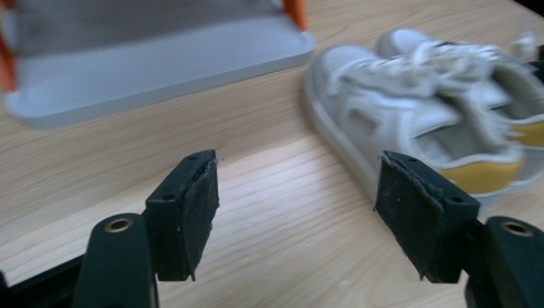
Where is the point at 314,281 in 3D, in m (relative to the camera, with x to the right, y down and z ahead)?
(0.024, 0.070, 0.153)

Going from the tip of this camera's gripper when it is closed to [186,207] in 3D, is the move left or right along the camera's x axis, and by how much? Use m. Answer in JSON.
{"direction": "left", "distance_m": 0.030}

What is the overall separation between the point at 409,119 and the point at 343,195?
0.065 m

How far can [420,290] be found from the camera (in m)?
0.156

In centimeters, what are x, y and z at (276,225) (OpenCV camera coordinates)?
(0.3, 4.3, 16.9)

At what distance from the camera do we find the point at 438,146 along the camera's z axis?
17.5 centimetres

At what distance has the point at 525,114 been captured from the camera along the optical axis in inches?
7.05

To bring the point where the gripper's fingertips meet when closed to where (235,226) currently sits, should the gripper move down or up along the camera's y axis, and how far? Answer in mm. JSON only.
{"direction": "down", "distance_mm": 36}

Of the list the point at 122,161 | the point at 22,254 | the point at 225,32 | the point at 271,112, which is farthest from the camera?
the point at 225,32

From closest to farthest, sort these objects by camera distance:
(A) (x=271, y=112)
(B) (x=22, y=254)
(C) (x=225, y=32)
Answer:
(B) (x=22, y=254) < (A) (x=271, y=112) < (C) (x=225, y=32)

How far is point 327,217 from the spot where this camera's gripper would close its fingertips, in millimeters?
75

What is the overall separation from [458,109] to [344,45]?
98 millimetres

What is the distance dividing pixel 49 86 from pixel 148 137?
0.084 meters

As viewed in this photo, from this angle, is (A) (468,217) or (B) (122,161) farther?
(B) (122,161)

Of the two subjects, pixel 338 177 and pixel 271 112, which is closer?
pixel 338 177

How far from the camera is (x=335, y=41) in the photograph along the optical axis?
0.939 feet

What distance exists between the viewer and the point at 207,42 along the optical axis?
0.248 meters

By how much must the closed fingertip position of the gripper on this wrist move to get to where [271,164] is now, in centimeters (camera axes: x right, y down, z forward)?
(-1.0, 0.0, 8.0)

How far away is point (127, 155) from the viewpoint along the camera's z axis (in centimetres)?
18.5

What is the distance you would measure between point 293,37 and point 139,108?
15.2 centimetres

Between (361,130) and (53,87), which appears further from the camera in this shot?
(53,87)

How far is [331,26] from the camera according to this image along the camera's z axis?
0.992ft

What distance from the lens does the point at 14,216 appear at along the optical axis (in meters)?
0.156

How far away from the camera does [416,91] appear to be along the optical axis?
0.151 metres

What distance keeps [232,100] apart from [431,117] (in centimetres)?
14.1

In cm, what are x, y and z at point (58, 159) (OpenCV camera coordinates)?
(-13.8, 0.3, 17.8)

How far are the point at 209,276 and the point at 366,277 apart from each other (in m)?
0.087
